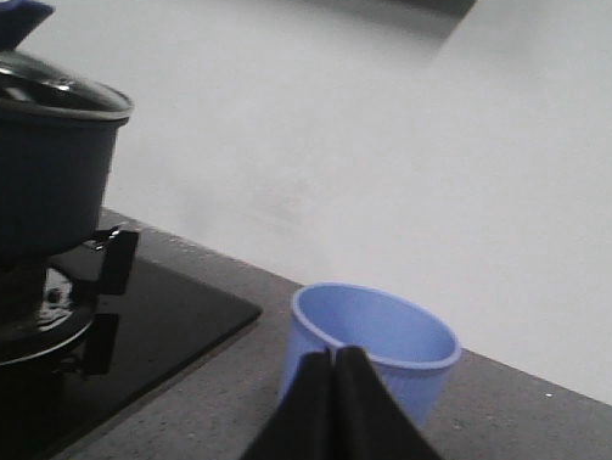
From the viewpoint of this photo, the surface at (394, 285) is 563 millimetres away.
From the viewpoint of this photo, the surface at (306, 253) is 590 millimetres away.
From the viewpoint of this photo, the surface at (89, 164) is 347 millimetres away.
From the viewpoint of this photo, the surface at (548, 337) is 522 millimetres away.
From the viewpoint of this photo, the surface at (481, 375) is 510 millimetres away.
